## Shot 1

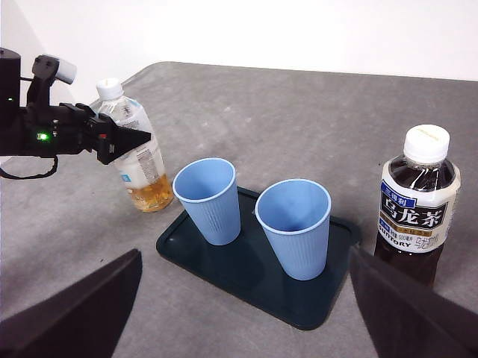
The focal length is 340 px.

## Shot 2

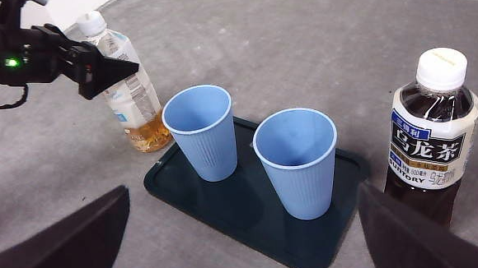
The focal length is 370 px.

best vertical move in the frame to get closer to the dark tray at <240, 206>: down
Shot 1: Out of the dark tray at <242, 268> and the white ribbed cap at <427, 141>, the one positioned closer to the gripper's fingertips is the white ribbed cap.
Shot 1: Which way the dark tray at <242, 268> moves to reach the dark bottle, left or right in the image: right.
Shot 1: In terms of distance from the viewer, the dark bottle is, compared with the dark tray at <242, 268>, closer.
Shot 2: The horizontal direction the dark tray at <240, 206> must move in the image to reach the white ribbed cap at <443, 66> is right.
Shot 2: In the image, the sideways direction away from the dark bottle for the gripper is left.
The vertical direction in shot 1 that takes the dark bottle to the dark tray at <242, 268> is down.
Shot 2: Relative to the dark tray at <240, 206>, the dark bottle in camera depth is closer.
